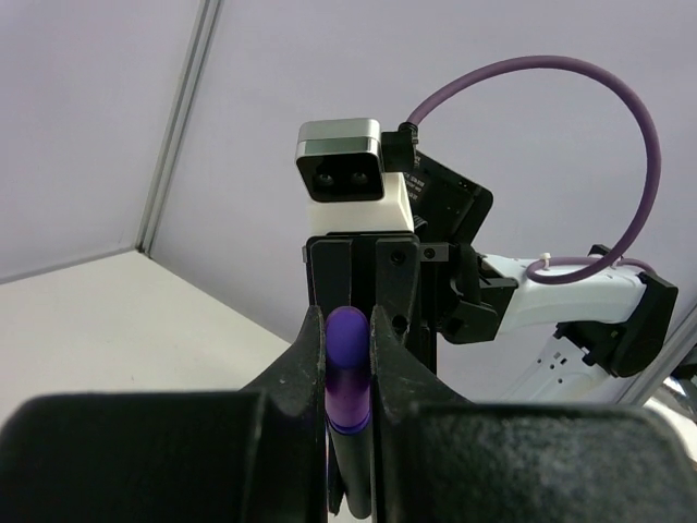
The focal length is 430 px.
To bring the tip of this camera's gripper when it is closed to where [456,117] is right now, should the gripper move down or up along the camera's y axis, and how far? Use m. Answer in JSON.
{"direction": "up", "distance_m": 0.271}

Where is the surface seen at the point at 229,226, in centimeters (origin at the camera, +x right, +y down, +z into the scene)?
(-26.7, -8.0, 91.1)

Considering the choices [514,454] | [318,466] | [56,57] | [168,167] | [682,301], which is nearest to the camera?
[514,454]

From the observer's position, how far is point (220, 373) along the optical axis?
70.3 cm

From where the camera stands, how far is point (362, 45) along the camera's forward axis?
0.750 m

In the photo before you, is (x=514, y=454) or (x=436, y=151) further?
(x=436, y=151)

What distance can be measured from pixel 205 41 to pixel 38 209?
17.01 inches

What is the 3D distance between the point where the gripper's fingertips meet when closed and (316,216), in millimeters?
100

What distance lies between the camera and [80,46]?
63.1cm

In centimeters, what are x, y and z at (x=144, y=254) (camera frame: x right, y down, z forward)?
(-48.3, -2.2, 97.6)

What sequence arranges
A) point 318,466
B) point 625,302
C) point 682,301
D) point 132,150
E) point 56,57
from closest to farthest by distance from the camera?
point 318,466 → point 625,302 → point 56,57 → point 682,301 → point 132,150

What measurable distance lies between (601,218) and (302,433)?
778mm

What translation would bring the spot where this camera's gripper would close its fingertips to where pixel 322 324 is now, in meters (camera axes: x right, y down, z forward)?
(-0.008, -0.001, -0.021)

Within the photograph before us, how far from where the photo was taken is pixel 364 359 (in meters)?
0.124

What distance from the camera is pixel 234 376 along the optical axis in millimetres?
709

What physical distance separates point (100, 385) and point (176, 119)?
1.789 feet

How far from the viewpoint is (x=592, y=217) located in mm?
707

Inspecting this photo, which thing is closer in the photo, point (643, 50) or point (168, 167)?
point (643, 50)

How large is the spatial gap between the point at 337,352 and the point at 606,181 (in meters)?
0.720

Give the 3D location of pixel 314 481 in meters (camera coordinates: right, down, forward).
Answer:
(-0.006, 0.035, 0.068)

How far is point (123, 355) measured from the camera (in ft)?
2.117

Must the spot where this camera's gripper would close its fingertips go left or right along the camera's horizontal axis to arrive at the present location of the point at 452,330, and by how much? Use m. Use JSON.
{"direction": "right", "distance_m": 0.077}

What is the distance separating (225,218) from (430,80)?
49.3 cm

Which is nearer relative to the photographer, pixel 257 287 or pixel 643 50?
pixel 643 50

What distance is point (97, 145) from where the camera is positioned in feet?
2.433

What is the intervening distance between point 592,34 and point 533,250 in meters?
0.347

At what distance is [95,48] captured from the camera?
653mm
